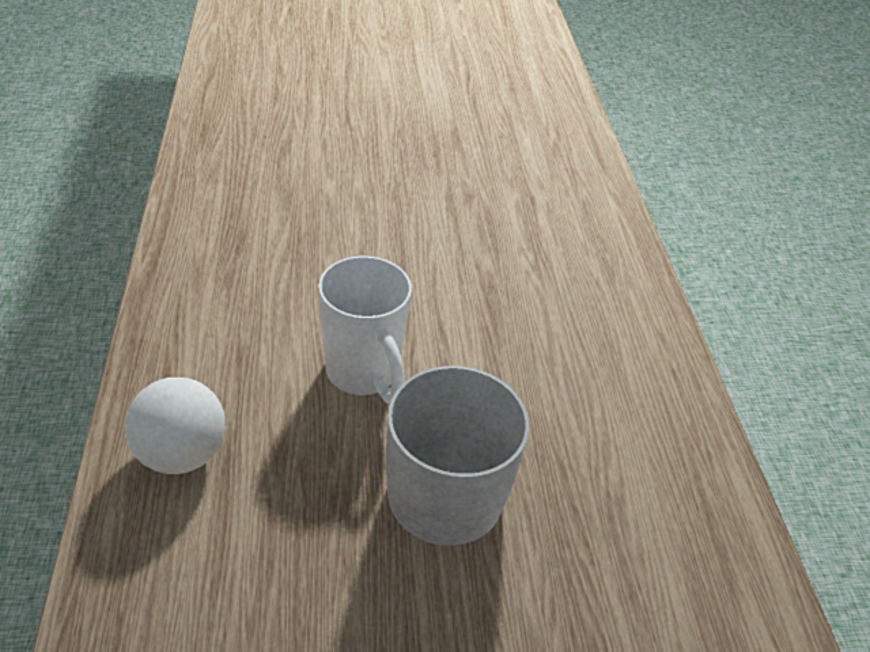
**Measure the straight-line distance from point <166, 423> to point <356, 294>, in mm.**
196 mm

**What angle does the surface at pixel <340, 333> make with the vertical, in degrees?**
2°

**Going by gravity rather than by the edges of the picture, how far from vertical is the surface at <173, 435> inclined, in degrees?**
39°

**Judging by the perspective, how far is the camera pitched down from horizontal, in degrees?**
44°

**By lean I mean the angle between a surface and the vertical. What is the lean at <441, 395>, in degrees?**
1°

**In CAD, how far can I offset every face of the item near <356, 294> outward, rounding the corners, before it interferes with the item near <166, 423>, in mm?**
97 mm

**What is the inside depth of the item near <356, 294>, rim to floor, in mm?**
90 mm

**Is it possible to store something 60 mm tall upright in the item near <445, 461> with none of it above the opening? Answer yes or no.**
Yes

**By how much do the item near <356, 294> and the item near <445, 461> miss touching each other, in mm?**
19 mm

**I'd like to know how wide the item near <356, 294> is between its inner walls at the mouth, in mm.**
69 mm

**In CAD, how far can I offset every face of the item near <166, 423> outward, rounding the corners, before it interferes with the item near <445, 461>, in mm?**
122 mm

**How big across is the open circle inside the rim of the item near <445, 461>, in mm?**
92 mm

